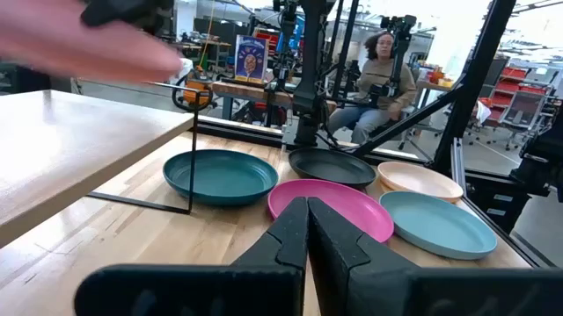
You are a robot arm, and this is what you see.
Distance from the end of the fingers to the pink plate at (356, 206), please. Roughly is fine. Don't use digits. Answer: forty-two centimetres
